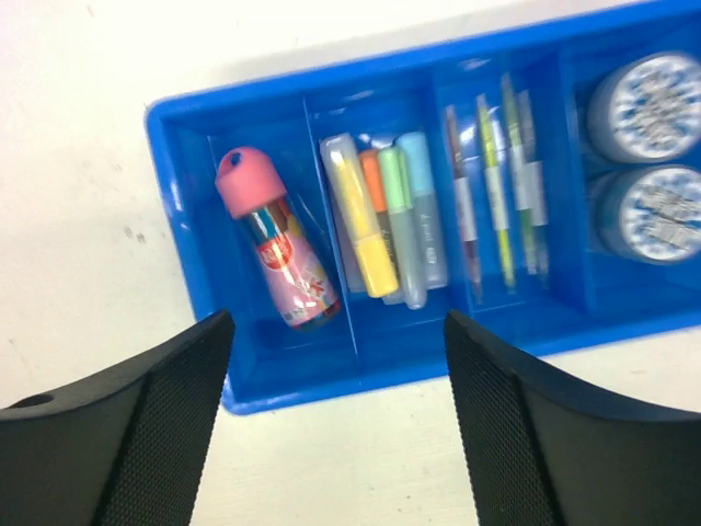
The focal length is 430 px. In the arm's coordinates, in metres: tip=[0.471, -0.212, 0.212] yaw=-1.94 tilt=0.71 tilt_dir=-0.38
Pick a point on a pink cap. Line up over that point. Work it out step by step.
Pink cap: pixel (246, 181)
Where the gripper would land: (340, 272)
Offset right in the picture ≈ -0.064 m
Offset up in the picture ≈ 0.063 m
Picture right, in the arm's axes = (cos(yaw), sin(yaw)) = (cos(-1.94), sin(-1.94)) = (-0.361, -0.933)
Picture up, in the arm's axes = (-sin(yaw), cos(yaw)) = (0.933, -0.361)
Move = offset right × picture right + offset up × picture up = -0.064 × (-0.361, -0.933) + 0.063 × (0.933, -0.361) = (0.082, 0.037) m
New position = tip + move = (0.471, -0.212) + (0.082, 0.037) = (0.553, -0.175) m
Distance to move = √(0.082² + 0.037²) = 0.090 m
Lined up before moving (within 0.02 m)? 0.090 ≥ 0.02, so no
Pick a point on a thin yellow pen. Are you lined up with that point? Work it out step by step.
Thin yellow pen: pixel (495, 186)
Where the gripper would land: (340, 272)
Offset right in the picture ≈ 0.120 m
Offset up in the picture ≈ 0.064 m
Picture right, in the arm's axes = (cos(yaw), sin(yaw)) = (cos(-1.94), sin(-1.94)) = (-0.361, -0.933)
Picture up, in the arm's axes = (-sin(yaw), cos(yaw)) = (0.933, -0.361)
Move = offset right × picture right + offset up × picture up = 0.120 × (-0.361, -0.933) + 0.064 × (0.933, -0.361) = (0.016, -0.135) m
New position = tip + move = (0.471, -0.212) + (0.016, -0.135) = (0.487, -0.347) m
Distance to move = √(0.016² + (-0.135)²) = 0.136 m
Lined up (within 0.02 m)? 0.136 ≥ 0.02, so no
